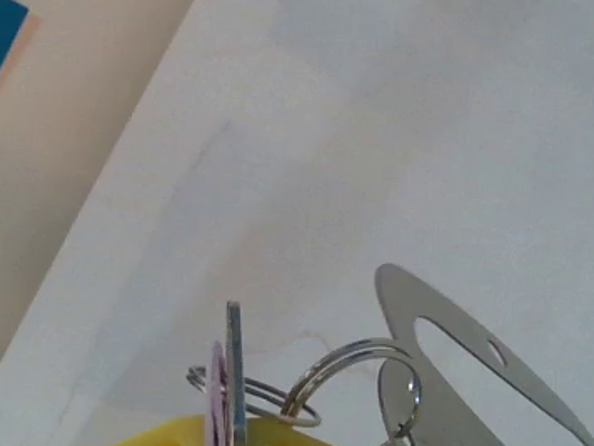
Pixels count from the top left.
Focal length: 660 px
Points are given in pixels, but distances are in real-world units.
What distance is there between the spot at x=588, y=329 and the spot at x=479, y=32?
approx. 16.4 centimetres
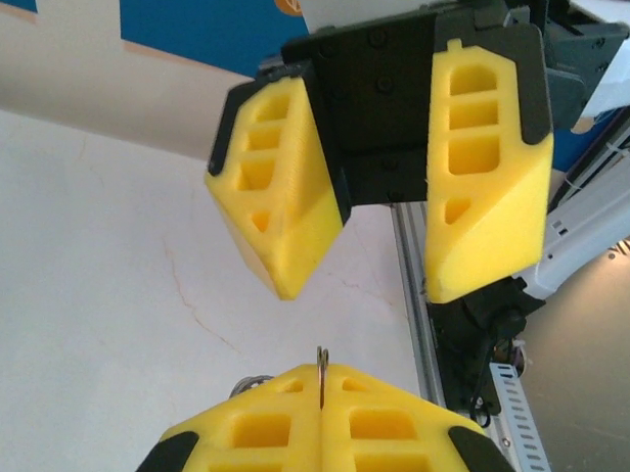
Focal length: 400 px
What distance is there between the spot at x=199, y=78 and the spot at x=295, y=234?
approx. 59.8 centimetres
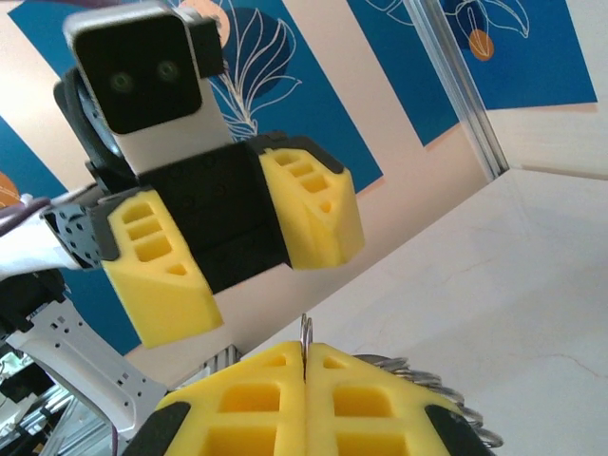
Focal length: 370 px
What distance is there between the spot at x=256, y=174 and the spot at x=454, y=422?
approx. 13.8 centimetres
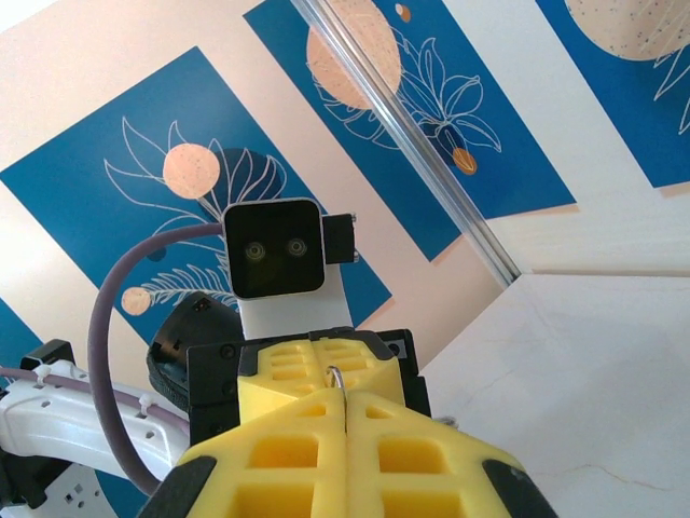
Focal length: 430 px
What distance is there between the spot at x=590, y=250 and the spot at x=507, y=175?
approx. 18.5 centimetres
